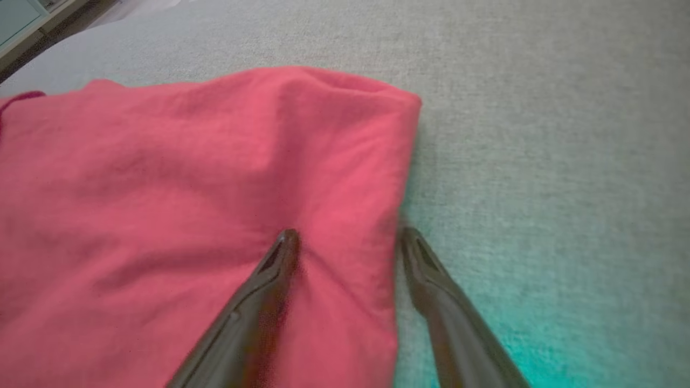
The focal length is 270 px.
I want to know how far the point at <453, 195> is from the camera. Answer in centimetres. 10.0 cm from the camera.
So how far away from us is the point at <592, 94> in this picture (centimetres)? Roughly 10.8 cm from the viewpoint.
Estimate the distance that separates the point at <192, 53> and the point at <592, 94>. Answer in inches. ~9.9 in
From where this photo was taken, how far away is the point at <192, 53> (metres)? Roughly 0.199 m from the viewpoint.
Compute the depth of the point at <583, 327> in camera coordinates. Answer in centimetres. It's roughly 7.6 cm from the lens.
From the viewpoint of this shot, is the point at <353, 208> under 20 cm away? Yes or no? yes
